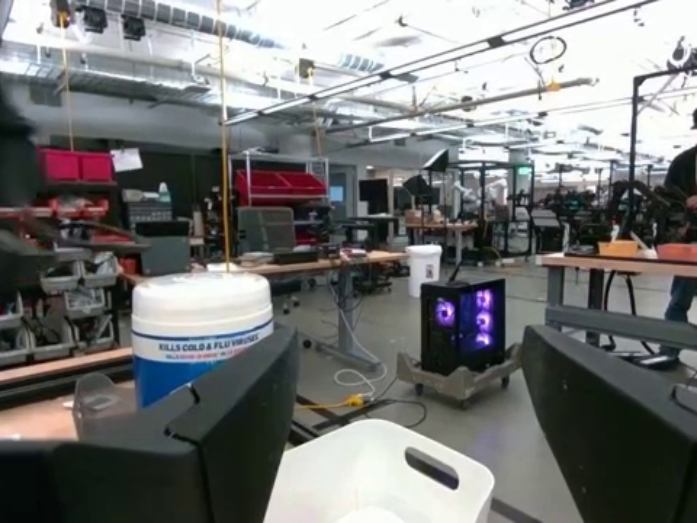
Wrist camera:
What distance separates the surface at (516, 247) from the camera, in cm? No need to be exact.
It's about 487 cm away.
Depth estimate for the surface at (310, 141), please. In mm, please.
Estimated at 5276 mm.
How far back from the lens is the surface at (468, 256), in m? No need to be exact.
The camera is 4.86 m from the surface at (468, 256).
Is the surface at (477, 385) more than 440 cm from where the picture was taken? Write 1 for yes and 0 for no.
0
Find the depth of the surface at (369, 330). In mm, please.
Somewhere near 3549 mm.
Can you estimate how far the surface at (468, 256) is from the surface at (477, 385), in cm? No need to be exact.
The distance is about 286 cm.
